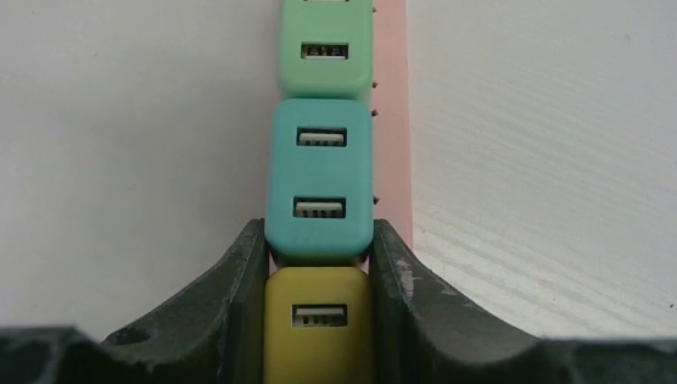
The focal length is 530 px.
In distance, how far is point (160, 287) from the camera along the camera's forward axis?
19.0 centimetres

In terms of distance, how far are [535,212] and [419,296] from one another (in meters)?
0.13

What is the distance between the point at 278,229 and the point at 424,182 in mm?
96

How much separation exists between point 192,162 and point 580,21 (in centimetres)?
17.6

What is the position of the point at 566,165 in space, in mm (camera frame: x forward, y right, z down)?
(209, 90, -11)

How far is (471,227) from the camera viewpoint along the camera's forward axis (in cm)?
20.1

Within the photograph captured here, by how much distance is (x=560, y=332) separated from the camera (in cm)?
19.1

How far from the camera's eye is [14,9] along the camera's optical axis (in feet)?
0.72

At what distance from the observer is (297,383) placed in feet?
0.37

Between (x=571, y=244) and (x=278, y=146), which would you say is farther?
(x=571, y=244)

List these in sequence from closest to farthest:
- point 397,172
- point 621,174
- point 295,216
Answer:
point 295,216, point 397,172, point 621,174

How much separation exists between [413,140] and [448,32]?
0.05m

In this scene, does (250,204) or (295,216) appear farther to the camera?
(250,204)

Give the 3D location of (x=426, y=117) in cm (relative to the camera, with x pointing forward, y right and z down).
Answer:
(21.2, 3.6, -3.0)

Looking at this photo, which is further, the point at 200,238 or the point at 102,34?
the point at 102,34

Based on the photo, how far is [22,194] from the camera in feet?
0.65

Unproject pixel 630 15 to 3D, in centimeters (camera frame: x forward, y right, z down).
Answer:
(23.0, 12.9, -7.8)

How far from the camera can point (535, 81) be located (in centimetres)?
21.9

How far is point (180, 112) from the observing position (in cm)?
20.9

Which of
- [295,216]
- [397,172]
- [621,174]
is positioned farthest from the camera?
[621,174]

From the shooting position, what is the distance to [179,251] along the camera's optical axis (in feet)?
0.64

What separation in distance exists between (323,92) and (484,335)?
79mm

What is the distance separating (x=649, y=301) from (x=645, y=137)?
6.6 centimetres
